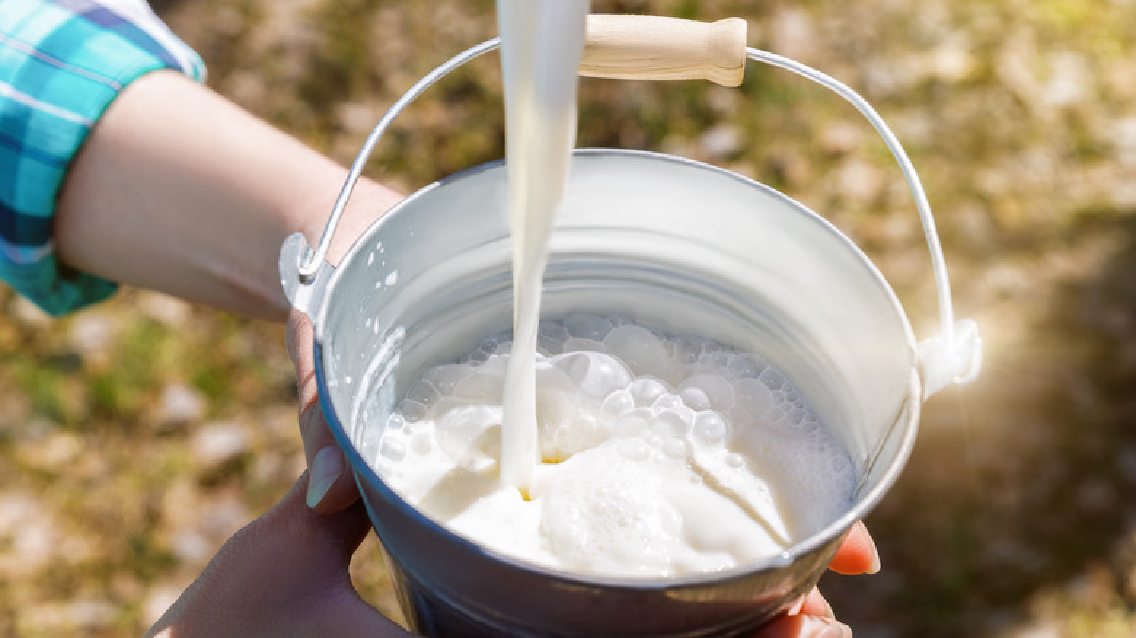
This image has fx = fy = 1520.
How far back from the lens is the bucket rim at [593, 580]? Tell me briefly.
The camera sees the bucket rim at [593, 580] at a depth of 0.362 m.
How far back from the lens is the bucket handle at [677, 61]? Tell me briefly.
The camera sees the bucket handle at [677, 61] at a depth of 0.435 m.
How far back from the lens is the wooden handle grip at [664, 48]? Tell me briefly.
The camera sees the wooden handle grip at [664, 48] at a depth of 0.431 m.
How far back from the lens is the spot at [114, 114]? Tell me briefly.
The camera sees the spot at [114, 114] at a depth of 0.571 m.
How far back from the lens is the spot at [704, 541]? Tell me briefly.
The camera sees the spot at [704, 541] at a depth of 0.443 m.
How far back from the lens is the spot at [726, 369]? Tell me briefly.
The camera sees the spot at [726, 369] at a depth of 0.508 m.
